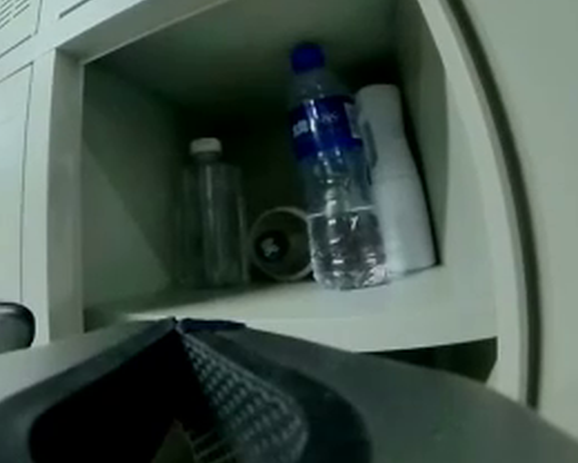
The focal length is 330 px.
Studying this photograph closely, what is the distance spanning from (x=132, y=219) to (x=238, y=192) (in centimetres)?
13.3

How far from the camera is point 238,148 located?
484 millimetres

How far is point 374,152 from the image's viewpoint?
1.174 ft

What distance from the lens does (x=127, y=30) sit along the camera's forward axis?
0.184 meters

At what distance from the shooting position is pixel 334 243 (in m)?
0.300

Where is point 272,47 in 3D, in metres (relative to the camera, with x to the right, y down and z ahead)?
(-0.008, -0.176, 0.299)

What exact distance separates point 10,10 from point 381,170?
41.9 centimetres

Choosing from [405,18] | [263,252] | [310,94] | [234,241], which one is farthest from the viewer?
[234,241]

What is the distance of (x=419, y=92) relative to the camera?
0.957 feet

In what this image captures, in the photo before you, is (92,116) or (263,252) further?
(263,252)

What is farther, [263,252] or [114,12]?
[263,252]

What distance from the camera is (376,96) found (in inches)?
13.96

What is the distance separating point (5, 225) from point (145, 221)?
0.150m

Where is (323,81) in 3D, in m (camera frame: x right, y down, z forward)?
(0.037, -0.134, 0.295)

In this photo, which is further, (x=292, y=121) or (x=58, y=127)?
(x=292, y=121)

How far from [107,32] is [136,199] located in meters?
0.176

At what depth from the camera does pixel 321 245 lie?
309mm

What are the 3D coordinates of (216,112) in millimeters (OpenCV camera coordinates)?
(-90, -155, 416)

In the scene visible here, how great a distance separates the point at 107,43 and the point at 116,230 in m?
0.173

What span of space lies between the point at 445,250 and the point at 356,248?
0.313ft

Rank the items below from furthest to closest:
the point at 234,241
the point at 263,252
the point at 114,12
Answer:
the point at 234,241
the point at 263,252
the point at 114,12

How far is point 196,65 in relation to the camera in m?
0.305

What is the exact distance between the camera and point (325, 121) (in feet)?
0.944
